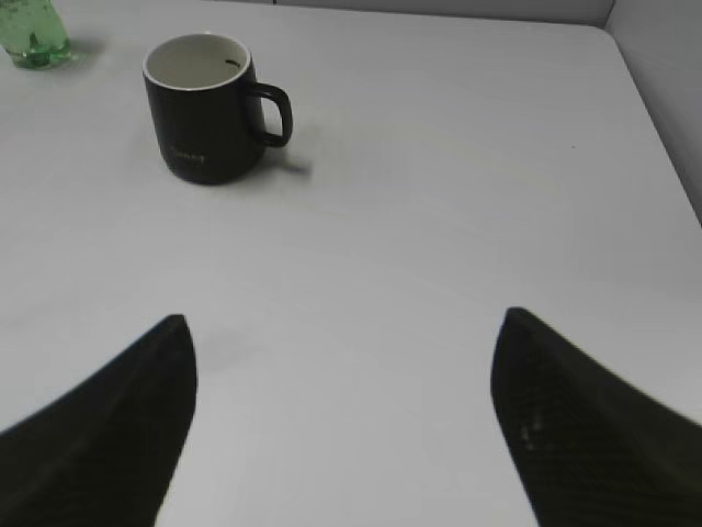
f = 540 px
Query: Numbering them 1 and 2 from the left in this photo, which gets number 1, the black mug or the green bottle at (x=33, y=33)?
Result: the green bottle
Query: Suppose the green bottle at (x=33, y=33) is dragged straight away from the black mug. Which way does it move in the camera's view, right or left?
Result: left
